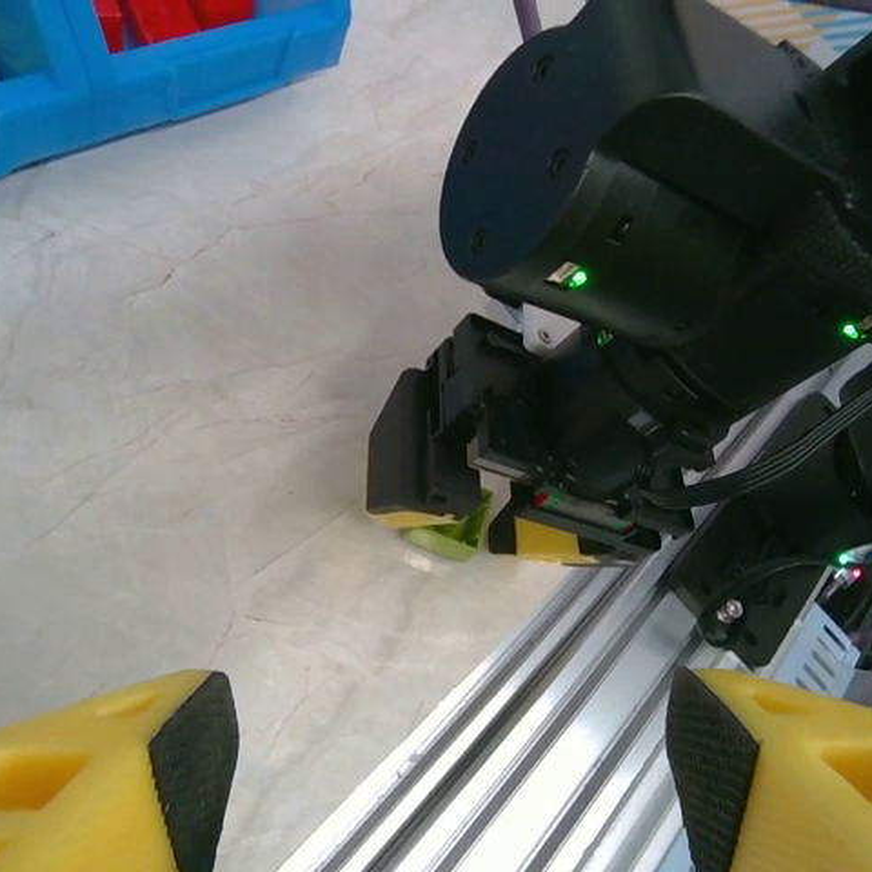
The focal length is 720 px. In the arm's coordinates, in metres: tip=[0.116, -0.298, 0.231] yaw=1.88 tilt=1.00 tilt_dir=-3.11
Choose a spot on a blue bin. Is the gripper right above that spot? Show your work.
Blue bin: at (66, 95)
Going straight down, the gripper lands at: (230, 780)
Gap right in the picture ≈ -0.110 m
Gap up in the picture ≈ 0.260 m
Picture right, in the arm's axes = (cos(yaw), sin(yaw)) = (cos(1.88), sin(1.88)) = (-0.304, 0.953)
Picture up, in the arm's axes = (-sin(yaw), cos(yaw)) = (-0.953, -0.304)
Move = gap right × picture right + gap up × picture up = -0.110 × (-0.304, 0.953) + 0.260 × (-0.953, -0.304) = (-0.214, -0.184) m
New position = tip + move = (0.116, -0.298) + (-0.214, -0.184) = (-0.098, -0.482) m
Distance to move = √((-0.214)² + (-0.184)²) = 0.282 m
Lined up (within 0.02 m)? 0.282 ≥ 0.02, so no
